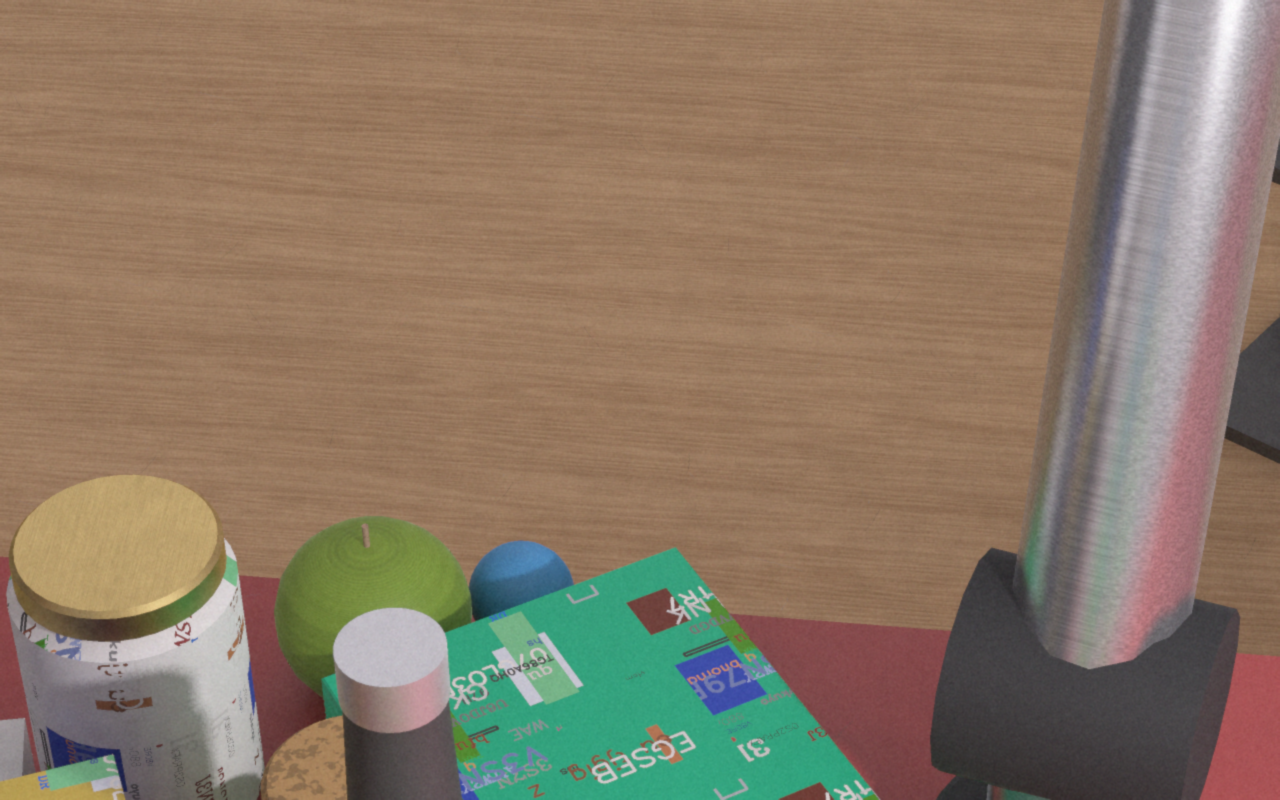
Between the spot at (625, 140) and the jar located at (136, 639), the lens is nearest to the jar located at (136, 639).
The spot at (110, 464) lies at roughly 2.58 meters from the camera.
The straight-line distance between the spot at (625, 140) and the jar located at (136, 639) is 1.87 meters.
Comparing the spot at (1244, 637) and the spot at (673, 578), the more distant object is the spot at (1244, 637).
